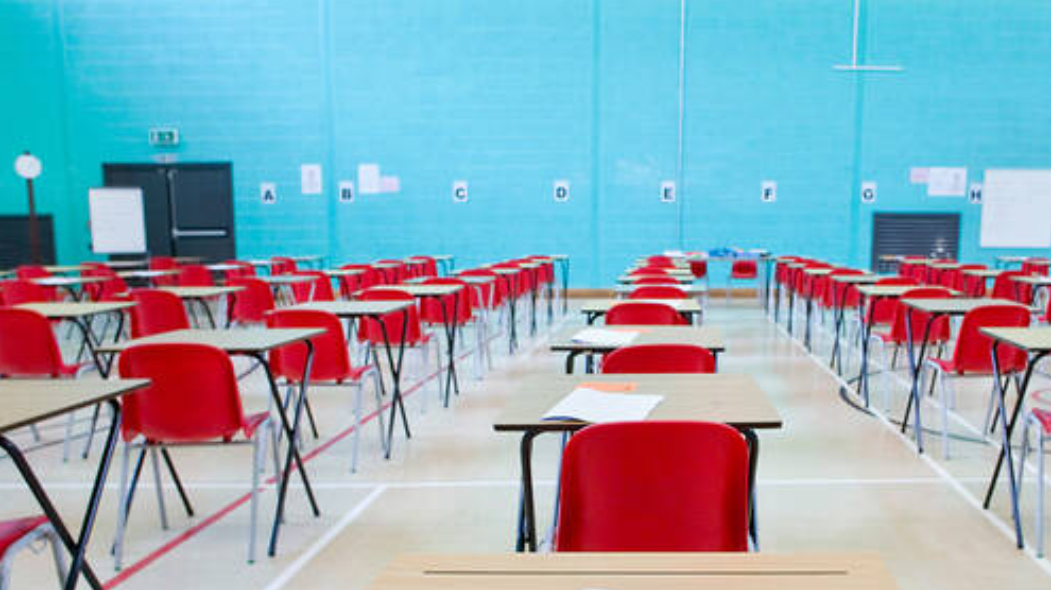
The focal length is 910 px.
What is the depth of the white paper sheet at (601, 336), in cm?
372.3
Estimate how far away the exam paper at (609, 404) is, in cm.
239.3
